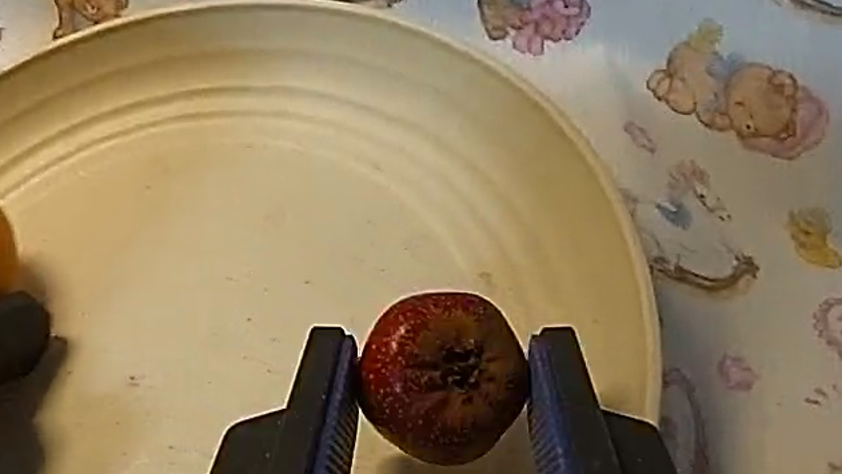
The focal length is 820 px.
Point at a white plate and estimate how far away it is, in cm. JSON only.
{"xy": [215, 182], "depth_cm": 18.8}
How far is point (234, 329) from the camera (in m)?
0.159
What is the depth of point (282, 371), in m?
0.151
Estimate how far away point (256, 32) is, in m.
0.202
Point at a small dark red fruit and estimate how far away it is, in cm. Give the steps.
Location: (445, 374)
Endpoints: (445, 293), (445, 465)
Span in the image = 465 − 293 = 172 px
True span ≈ 2.5 cm
Distance from the camera = focal length × true span ÷ span in the image = 820 × 2.5 ÷ 172 = 11.9 cm
